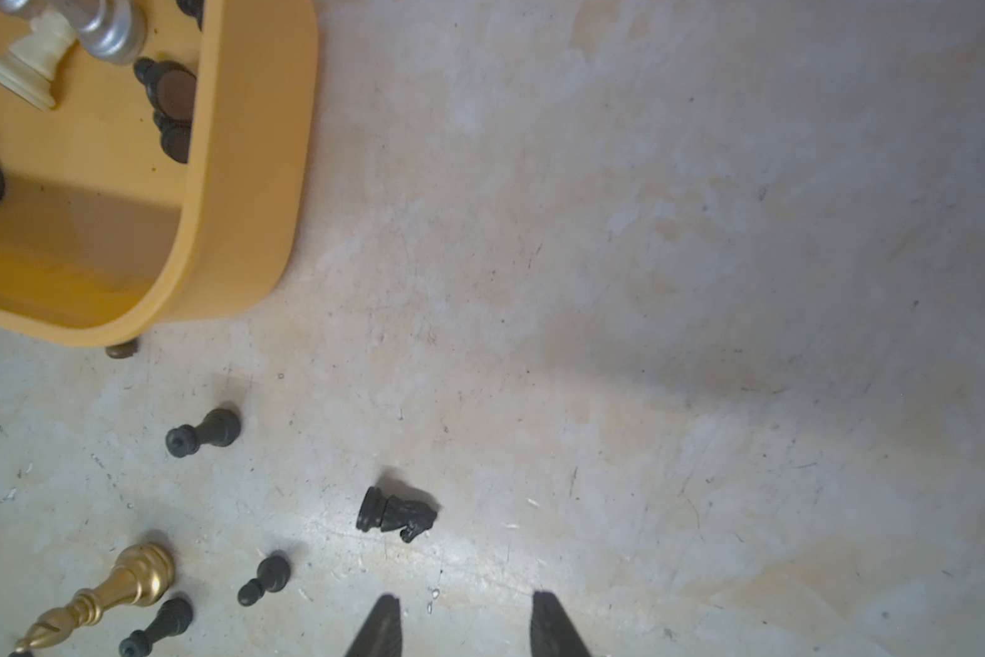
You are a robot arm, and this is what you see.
Given the gripper's current pointing direction, how far ahead of the fingertips is the black knight at (x=396, y=517)? Reply in plain English.
Counting only the direction the gripper points, the black knight at (x=396, y=517) is ahead of the jaw tips by 6.6 centimeters.
left or right of the gripper, the black knight at (x=396, y=517)? Reply in plain English.
In the photo, the black knight at (x=396, y=517) is found to the left of the gripper.
